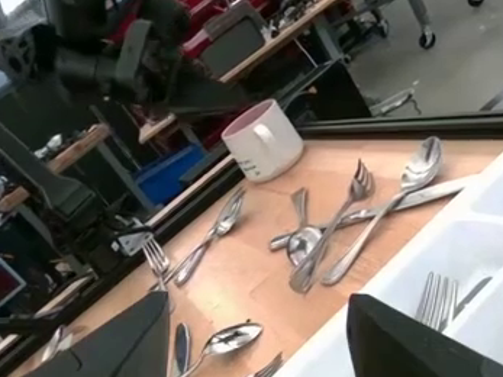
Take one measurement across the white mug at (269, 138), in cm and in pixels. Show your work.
True size ≈ 9.6 cm
Edges: (236, 161), (291, 124)
Size in the image = √((291 - 236)² + (161 - 124)²) = 66 px
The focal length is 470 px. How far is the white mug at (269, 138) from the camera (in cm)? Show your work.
Distance from the camera = focal length × true size / size in the image = 470 × 9.6 / 66 = 68.4 cm
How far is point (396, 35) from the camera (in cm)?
459.9
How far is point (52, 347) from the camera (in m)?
0.681
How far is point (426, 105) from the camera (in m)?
2.959
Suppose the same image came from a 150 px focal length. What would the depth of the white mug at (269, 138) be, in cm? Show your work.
Distance from the camera = focal length × true size / size in the image = 150 × 9.6 / 66 = 21.8 cm
